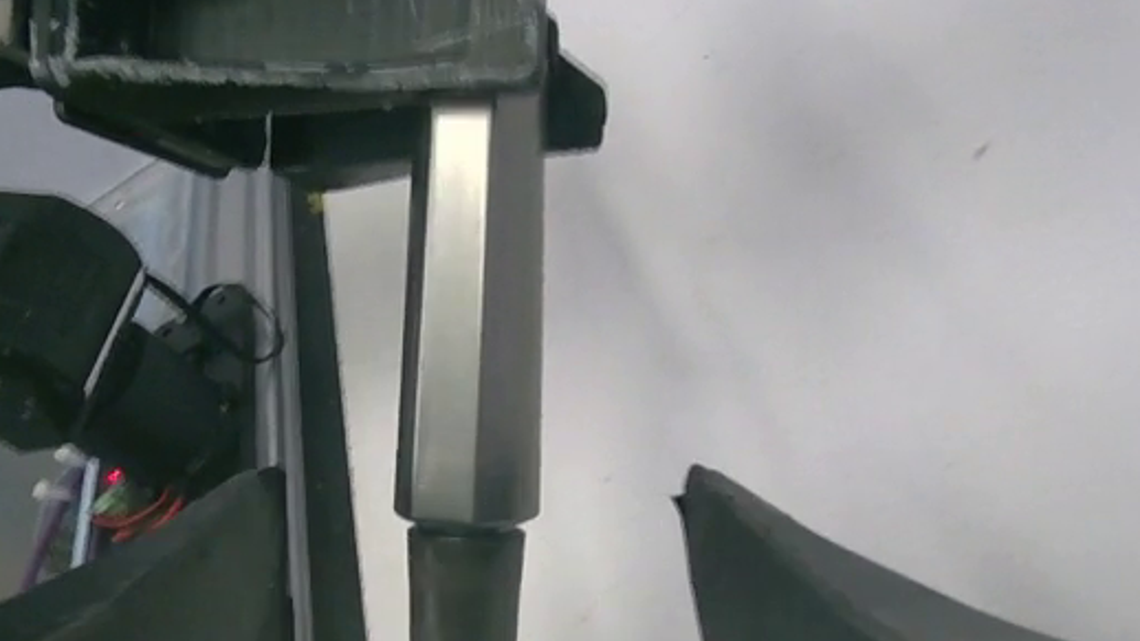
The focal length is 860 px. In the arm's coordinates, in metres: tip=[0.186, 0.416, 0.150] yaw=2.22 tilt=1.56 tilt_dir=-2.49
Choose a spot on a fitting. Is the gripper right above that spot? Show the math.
Fitting: at (476, 313)
Spot straight below the gripper: (477, 476)
Error right in the picture ≈ 0.010 m
Error up in the picture ≈ 0.018 m
Picture right, in the arm's axes = (cos(yaw), sin(yaw)) = (cos(2.22), sin(2.22)) = (-0.605, 0.797)
Picture up, in the arm's axes = (-sin(yaw), cos(yaw)) = (-0.797, -0.605)
Move = error right * picture right + error up * picture up = 0.010 * (-0.605, 0.797) + 0.018 * (-0.797, -0.605) = (-0.020, -0.003) m
Goal = tip + move = (0.186, 0.416) + (-0.020, -0.003) = (0.166, 0.413) m
Distance to move = sqrt((-0.020)^2 + (-0.003)^2) = 0.02022 m
Lined up (within 0.02 m)? 0.02022 >= 0.02, so no
